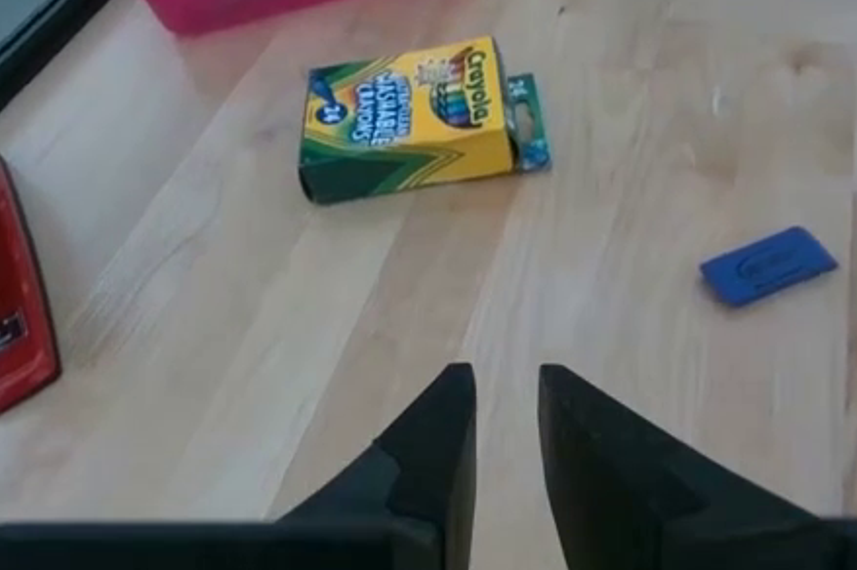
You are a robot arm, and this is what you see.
The along-axis distance from the fingertips to the crayon box at (405, 114) works out to 0.209 m.
Seen from the wrist camera, the crayon box at (405, 114) is offset from the fingertips by 0.032 m to the left.
